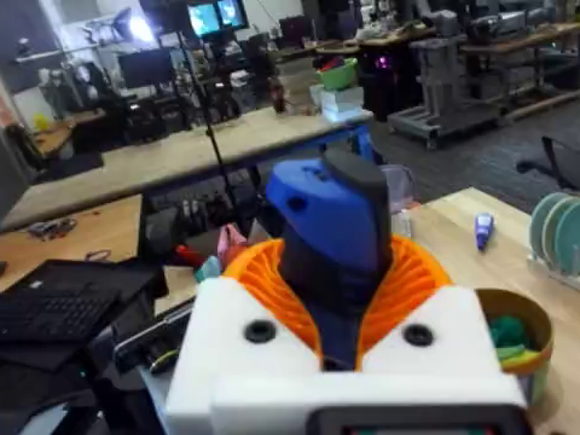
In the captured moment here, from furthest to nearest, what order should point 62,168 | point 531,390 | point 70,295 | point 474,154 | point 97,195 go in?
point 474,154, point 62,168, point 97,195, point 70,295, point 531,390

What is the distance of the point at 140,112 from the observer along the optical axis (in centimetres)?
266.1

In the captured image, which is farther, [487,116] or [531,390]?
[487,116]

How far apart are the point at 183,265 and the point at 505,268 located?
0.772 meters

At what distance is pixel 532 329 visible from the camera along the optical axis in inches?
20.30

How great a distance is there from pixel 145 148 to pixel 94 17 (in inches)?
94.75

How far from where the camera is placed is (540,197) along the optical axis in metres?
2.497

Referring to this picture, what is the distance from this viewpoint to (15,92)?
396.9 cm

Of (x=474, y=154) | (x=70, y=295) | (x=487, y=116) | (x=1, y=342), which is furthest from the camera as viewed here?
(x=487, y=116)

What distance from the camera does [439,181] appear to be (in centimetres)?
301.6

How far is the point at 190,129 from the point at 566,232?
2371 mm

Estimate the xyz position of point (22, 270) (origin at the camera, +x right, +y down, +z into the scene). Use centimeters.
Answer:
(-81.7, 16.1, 143.7)

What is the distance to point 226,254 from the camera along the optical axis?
104.0 cm

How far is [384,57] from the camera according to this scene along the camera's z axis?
168.38 inches

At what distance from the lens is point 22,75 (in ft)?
13.261

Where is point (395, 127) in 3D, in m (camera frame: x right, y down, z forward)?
(1.019, -0.869, 4.175)

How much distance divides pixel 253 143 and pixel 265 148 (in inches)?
4.02

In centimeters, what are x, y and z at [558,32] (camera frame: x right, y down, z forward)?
(231.9, -160.6, 360.3)

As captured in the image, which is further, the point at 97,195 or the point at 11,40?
the point at 11,40

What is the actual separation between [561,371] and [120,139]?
3127 millimetres

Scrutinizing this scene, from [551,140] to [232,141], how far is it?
1.483 meters

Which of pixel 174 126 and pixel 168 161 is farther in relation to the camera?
pixel 174 126

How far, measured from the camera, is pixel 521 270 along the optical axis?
72.3cm
